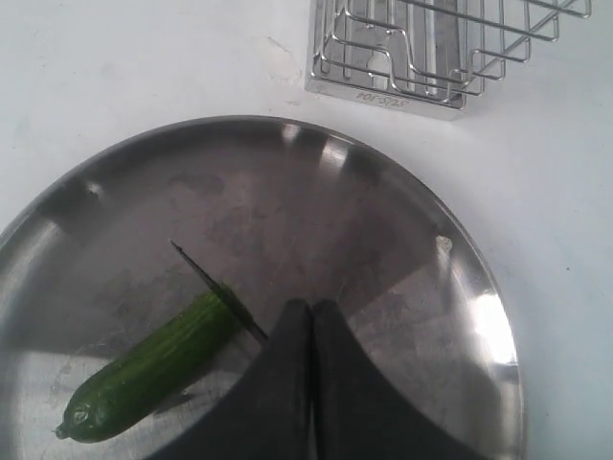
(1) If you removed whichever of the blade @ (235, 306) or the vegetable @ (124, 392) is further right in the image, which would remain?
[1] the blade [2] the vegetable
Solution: 2
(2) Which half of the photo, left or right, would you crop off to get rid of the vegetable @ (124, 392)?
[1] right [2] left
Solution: 2
